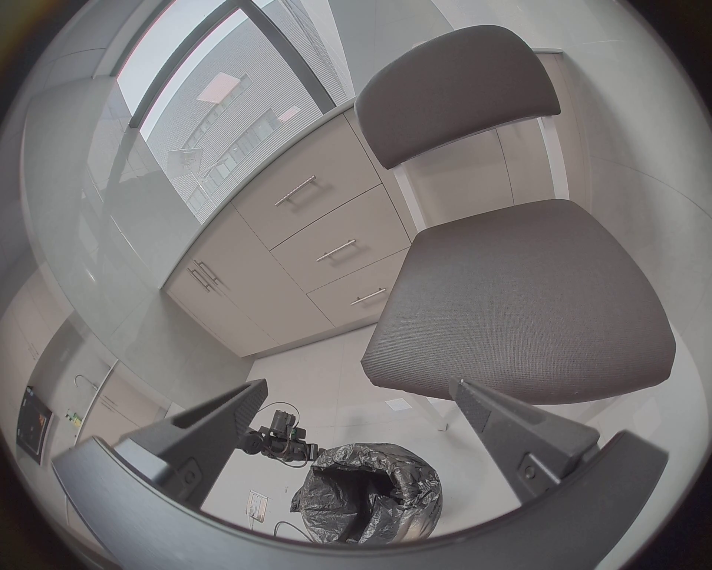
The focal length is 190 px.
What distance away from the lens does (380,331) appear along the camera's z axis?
0.261m

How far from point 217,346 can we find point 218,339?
0.044m

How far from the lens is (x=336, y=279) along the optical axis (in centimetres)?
71.6

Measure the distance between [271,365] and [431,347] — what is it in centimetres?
116.6

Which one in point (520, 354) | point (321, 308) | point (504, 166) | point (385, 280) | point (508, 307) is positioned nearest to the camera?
point (520, 354)

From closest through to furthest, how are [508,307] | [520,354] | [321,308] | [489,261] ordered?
[520,354] → [508,307] → [489,261] → [321,308]

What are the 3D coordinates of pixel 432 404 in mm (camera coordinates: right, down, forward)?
(239, 366, 514)

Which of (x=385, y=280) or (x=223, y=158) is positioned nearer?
(x=385, y=280)

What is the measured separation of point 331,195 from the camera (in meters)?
0.530

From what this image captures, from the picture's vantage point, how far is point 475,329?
180mm

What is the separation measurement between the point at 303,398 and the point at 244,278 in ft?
1.947

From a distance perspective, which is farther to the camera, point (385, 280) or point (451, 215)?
point (385, 280)

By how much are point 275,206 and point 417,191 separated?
1.421 ft

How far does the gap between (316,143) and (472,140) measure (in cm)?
43.0

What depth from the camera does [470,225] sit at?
338mm

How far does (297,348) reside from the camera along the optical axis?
3.588ft

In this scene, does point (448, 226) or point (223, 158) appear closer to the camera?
point (448, 226)

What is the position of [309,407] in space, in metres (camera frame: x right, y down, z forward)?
(-0.201, 0.523, 0.732)

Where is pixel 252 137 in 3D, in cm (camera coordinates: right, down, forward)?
(-56.4, -80.7, 80.7)

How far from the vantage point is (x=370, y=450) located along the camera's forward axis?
0.298 metres

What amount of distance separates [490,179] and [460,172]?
103mm

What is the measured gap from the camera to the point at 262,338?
0.978 m

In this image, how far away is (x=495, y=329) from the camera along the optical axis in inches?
6.49
